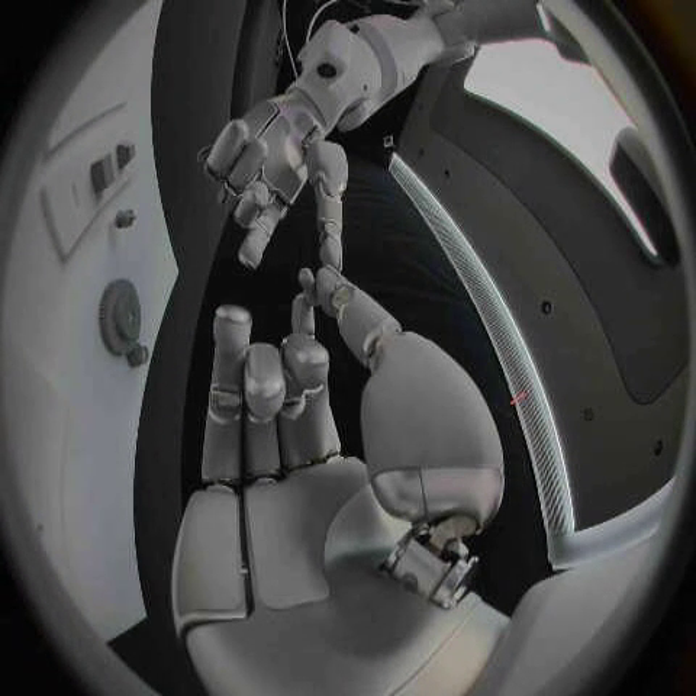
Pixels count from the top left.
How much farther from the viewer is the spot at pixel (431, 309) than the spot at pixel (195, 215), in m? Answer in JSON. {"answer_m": 0.90}
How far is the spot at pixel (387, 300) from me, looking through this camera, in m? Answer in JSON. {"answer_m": 1.10}
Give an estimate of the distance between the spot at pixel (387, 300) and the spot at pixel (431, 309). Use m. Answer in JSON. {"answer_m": 0.33}
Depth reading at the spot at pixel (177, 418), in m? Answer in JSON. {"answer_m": 0.26}
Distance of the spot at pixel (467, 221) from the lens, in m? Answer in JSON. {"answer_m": 1.67}
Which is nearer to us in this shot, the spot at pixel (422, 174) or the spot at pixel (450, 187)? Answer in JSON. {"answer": "spot at pixel (450, 187)"}
